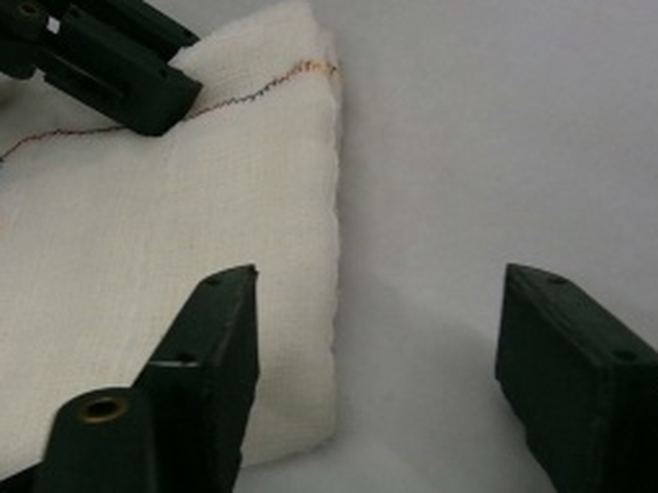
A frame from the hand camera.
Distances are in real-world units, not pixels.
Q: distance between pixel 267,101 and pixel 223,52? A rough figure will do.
0.03 m

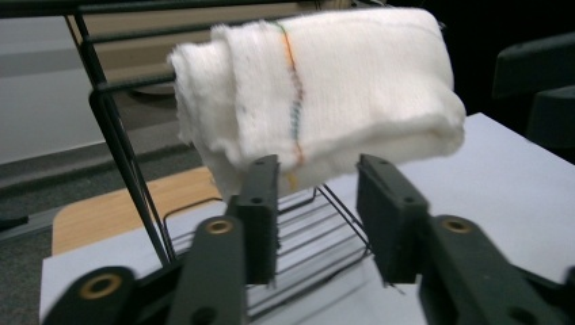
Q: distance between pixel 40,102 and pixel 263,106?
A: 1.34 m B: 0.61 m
A

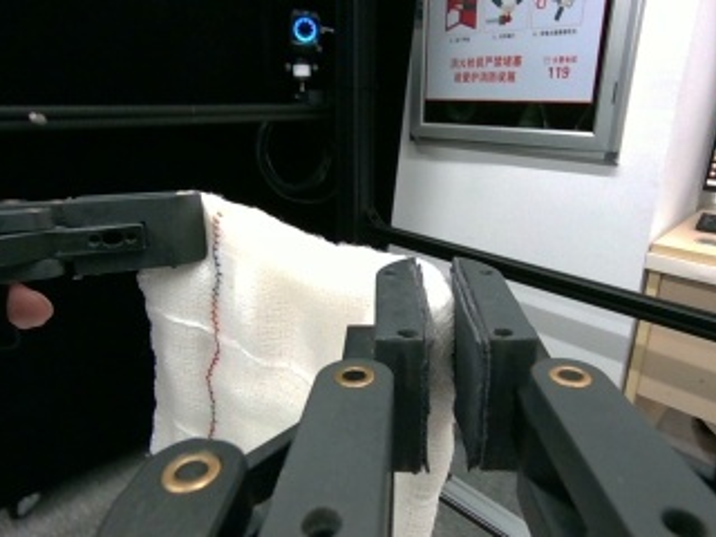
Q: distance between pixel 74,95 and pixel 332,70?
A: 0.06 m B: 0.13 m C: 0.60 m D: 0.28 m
C

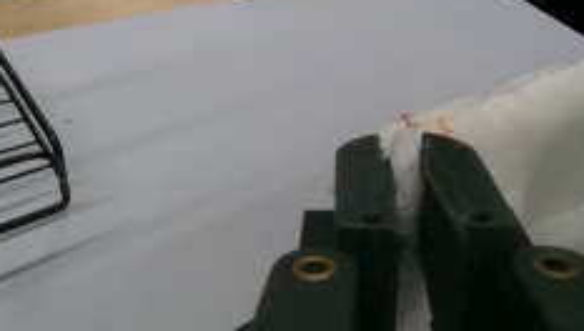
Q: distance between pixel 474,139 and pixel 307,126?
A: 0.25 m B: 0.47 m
A

